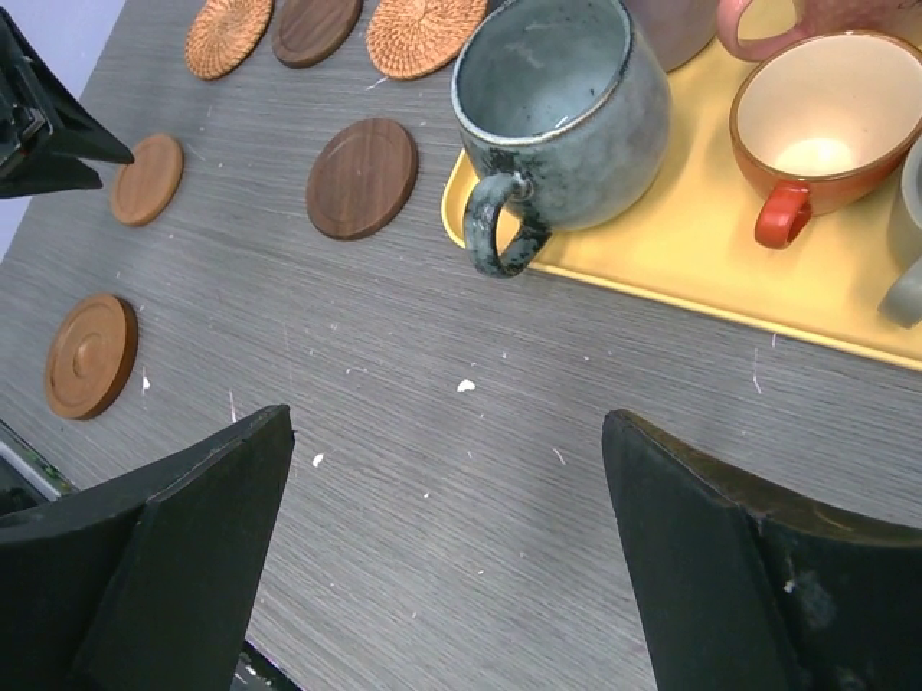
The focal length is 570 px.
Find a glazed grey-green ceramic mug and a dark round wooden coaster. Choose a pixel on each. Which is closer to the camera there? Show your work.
Glazed grey-green ceramic mug: at (562, 100), depth ≈ 30.7 cm
Dark round wooden coaster: at (363, 173), depth ≈ 38.2 cm
Depths: 30.7 < 38.2
Closer to the camera: glazed grey-green ceramic mug
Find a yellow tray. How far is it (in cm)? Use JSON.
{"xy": [683, 251], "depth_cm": 27.5}
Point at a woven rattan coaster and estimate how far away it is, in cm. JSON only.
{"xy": [414, 36], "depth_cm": 39.4}
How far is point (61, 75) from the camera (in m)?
0.64
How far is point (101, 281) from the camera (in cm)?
50.8
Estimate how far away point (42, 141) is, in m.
0.38
